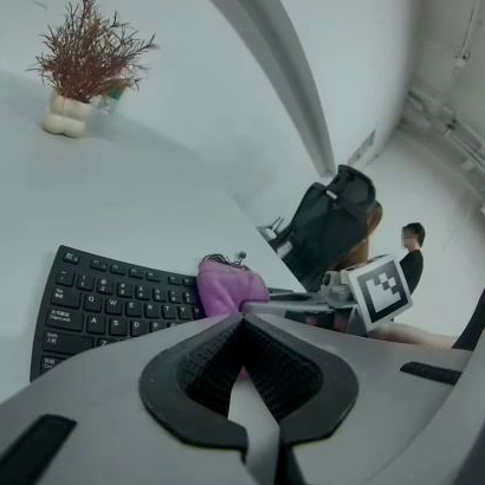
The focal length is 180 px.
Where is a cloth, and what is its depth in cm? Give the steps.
Pixel: (225, 288)
Opposite edges: (198, 289), (263, 280)
Size in pixels = √((263 - 198)² + (289 - 280)²) = 66 px
Actual size ≈ 8.7 cm
Distance = focal length · actual size / size in pixels = 180 · 8.7 / 66 = 23.7 cm
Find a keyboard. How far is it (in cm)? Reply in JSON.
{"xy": [98, 301], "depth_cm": 12.9}
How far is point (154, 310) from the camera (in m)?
0.162
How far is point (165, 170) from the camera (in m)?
0.467
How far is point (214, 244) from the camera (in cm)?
36.8
